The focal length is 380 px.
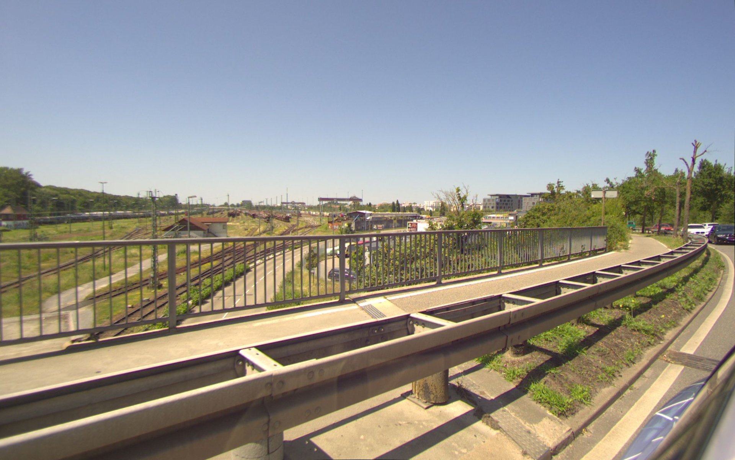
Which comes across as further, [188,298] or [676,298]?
[188,298]

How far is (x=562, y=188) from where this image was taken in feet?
157

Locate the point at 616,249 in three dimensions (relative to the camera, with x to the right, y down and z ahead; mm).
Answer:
(10391, 949, 15548)

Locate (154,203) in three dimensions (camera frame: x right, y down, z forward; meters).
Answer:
(-24.55, -2.54, 44.89)

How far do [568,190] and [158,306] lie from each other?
48.5 meters

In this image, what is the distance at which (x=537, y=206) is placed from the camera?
48.2 m

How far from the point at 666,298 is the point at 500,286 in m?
2.57

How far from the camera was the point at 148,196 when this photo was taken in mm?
44293

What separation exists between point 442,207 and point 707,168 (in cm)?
5865

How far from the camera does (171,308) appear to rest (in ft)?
117

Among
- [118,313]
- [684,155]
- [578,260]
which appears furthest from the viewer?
[118,313]

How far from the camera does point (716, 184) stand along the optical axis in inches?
2078

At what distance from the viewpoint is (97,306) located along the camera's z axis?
121 feet

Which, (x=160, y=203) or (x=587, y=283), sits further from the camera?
(x=160, y=203)

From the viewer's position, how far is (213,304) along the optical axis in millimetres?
37220

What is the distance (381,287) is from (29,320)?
125ft

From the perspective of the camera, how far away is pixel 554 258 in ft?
36.0

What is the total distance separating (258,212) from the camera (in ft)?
223

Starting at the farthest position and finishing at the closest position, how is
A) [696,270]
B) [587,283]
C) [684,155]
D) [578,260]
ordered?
[684,155]
[578,260]
[696,270]
[587,283]

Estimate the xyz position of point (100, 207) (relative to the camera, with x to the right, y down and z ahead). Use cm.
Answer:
(-3703, -244, 5378)

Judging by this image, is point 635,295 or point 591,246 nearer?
point 635,295

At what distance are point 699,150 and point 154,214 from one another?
49.0 meters

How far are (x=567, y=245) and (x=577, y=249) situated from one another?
82 cm
